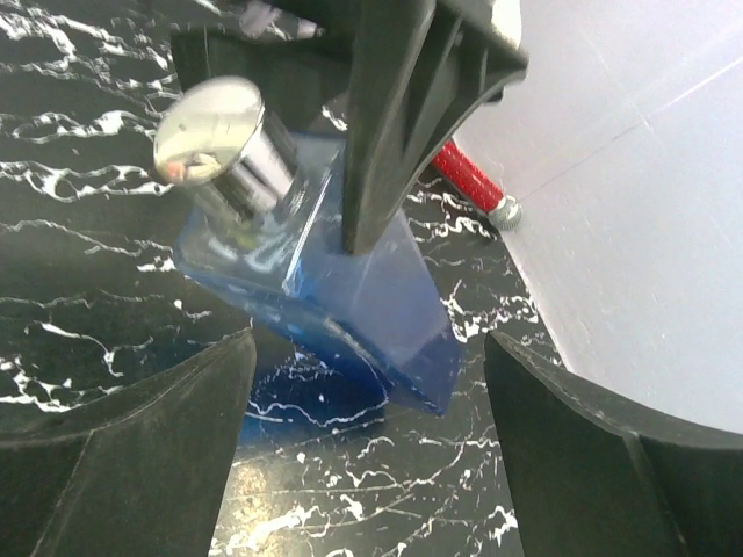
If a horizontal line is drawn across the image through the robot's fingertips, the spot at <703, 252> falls above it.
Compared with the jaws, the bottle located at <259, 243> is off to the left.
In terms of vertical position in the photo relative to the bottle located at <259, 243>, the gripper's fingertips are further down.
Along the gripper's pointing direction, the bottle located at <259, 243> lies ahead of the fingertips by 0.02 m.
